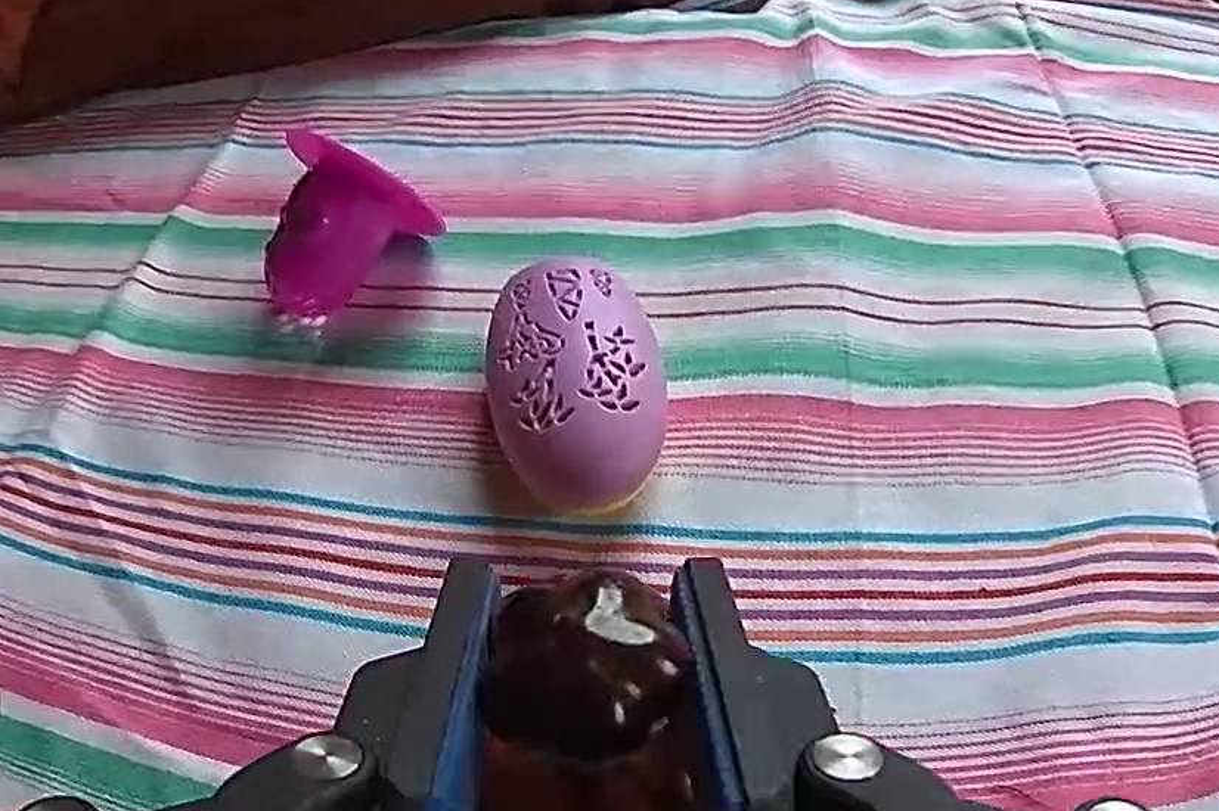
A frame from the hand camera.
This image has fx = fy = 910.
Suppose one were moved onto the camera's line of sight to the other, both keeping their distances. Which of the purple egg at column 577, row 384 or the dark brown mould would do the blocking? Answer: the dark brown mould
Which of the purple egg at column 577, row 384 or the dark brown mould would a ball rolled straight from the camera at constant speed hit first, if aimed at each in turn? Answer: the dark brown mould
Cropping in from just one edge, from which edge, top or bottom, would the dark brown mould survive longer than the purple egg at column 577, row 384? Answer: top
